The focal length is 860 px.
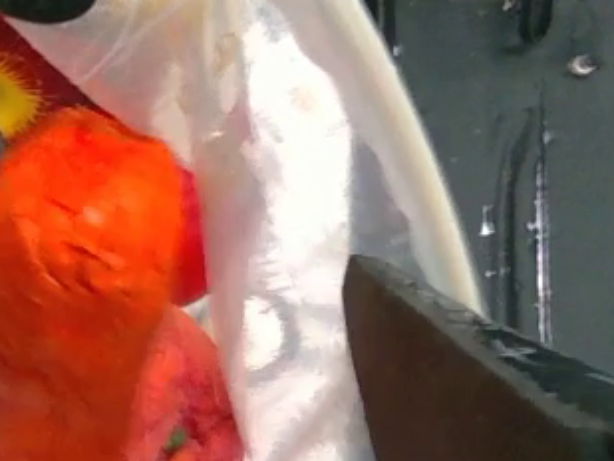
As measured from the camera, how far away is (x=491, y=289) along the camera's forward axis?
36.3 cm

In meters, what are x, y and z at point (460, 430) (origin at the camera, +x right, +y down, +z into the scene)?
(0.017, 0.023, 0.109)

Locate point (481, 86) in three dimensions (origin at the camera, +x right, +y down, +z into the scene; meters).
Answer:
(0.069, -0.060, 0.371)

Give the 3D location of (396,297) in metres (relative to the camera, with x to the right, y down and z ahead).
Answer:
(0.012, 0.010, 0.131)

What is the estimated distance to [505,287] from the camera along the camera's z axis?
36.4cm

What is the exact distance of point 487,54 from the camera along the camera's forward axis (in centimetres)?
37.2

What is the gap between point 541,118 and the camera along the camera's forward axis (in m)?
0.373

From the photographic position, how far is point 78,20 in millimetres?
91

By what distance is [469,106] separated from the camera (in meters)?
0.370

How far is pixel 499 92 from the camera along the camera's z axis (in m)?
0.371

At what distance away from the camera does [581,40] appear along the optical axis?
37.8cm

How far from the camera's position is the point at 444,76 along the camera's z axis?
369 millimetres
